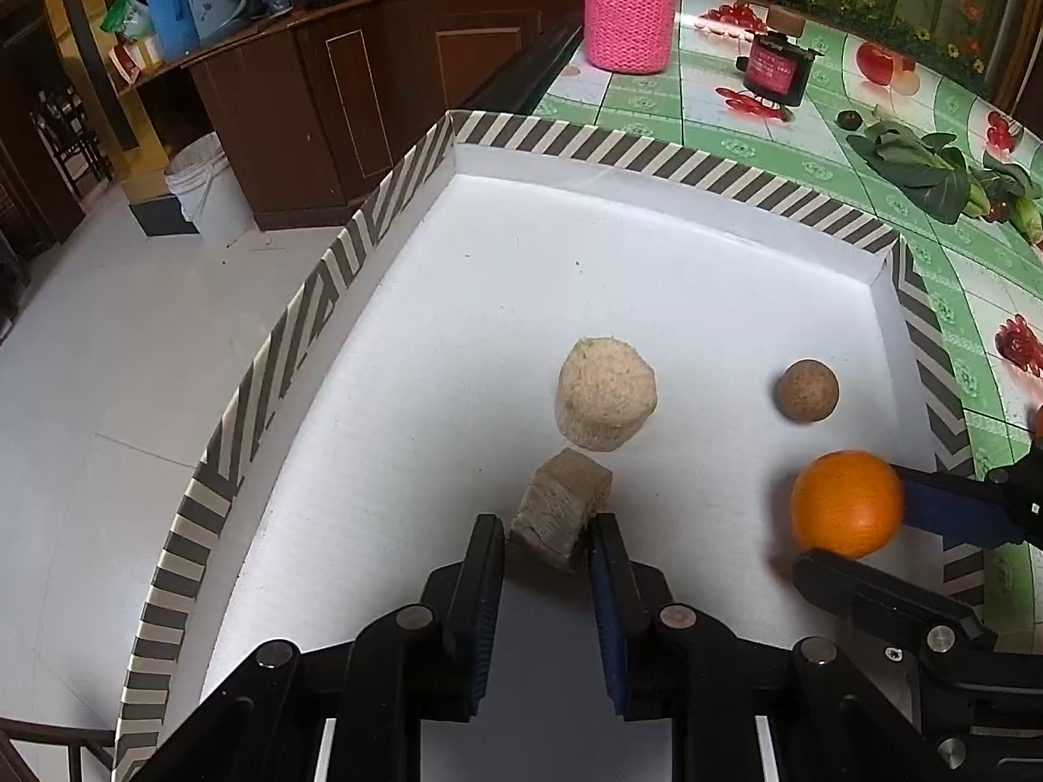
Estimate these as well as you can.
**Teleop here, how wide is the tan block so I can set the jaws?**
17 millimeters

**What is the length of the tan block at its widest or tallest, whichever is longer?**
27 millimeters

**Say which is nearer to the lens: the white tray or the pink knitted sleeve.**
the white tray

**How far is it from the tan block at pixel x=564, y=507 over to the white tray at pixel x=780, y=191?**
169 millimeters

